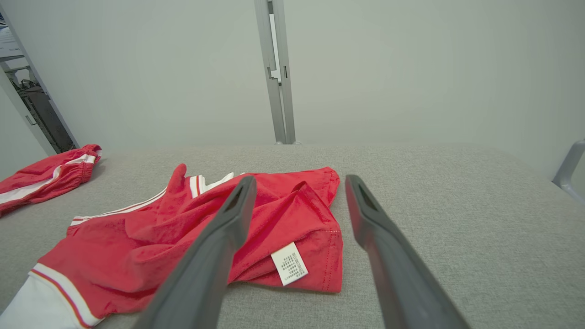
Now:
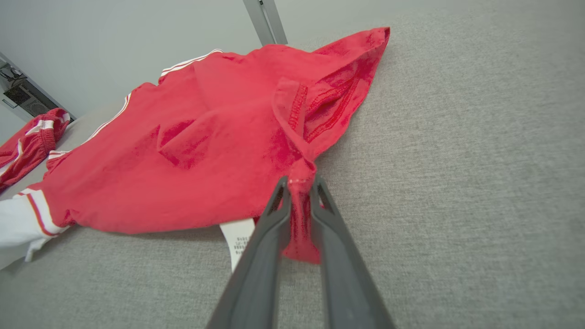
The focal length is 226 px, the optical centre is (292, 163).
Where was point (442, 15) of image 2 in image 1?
[408, 158]
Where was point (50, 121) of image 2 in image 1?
[92, 157]
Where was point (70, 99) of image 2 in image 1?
[82, 128]
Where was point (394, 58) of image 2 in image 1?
[378, 183]
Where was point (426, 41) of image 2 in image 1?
[398, 176]
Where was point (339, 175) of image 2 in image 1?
[345, 254]
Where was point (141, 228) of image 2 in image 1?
hidden
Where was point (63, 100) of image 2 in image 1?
[74, 126]
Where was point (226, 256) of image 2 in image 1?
[272, 295]
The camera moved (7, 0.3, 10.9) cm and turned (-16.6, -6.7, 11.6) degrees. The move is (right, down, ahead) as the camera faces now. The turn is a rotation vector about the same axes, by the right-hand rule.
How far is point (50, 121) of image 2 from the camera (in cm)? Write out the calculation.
In image 1: (92, 157)
Lens distortion: too large to triangulate
Depth ~ 39.6 cm
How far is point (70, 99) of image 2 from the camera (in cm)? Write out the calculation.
In image 1: (82, 128)
Lens distortion: too large to triangulate
Depth ~ 91.4 cm
